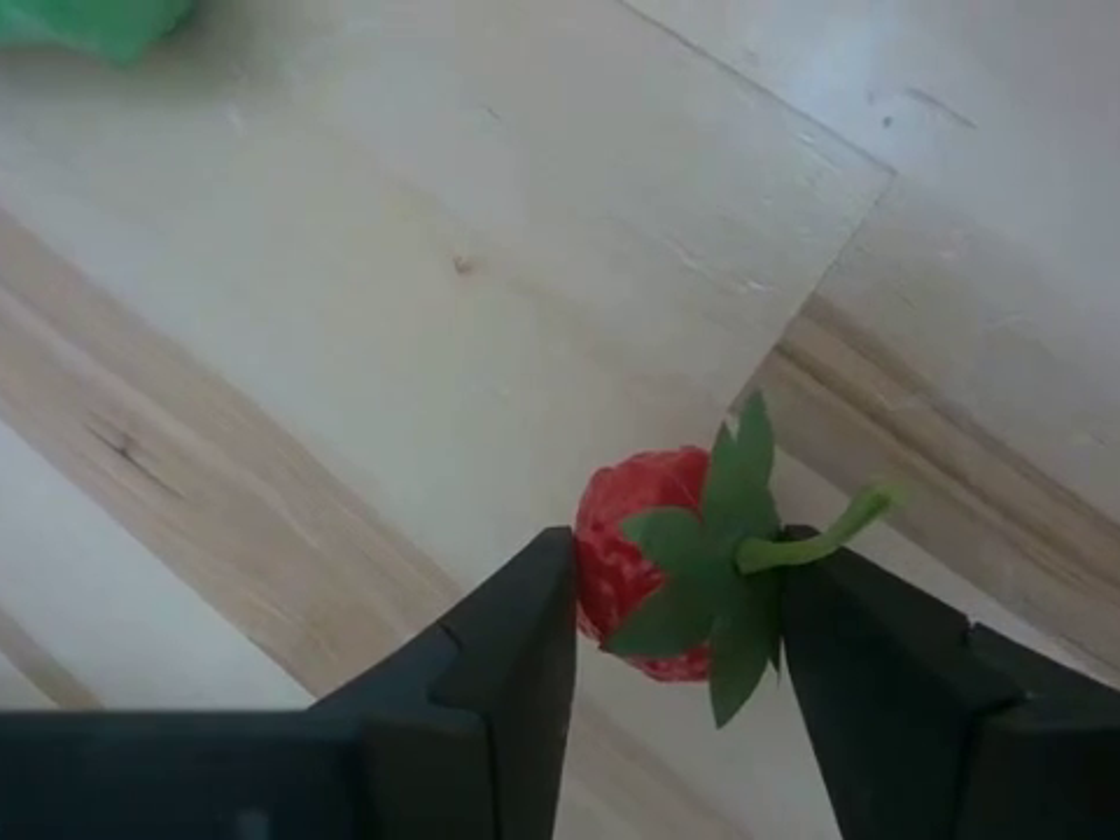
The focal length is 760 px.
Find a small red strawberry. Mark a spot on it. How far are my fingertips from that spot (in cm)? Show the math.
Where the fingertips would meet: pixel (681, 554), depth ≈ 10.9 cm
Small red strawberry: pixel (684, 561), depth ≈ 10.1 cm
Forward = object depth − fingertip depth = 10.1 − 10.9 = -0.8 cm
Right of the fingertips ≈ 0.0 cm
Down from the fingertips ≈ 0.0 cm
Straight-line distance = √(forward² + right² + down²) = √((-0.8)² + 0.0² + 0.0²) = 0.8 cm
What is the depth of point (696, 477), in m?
0.11
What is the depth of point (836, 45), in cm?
11.5
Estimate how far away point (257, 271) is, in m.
0.14
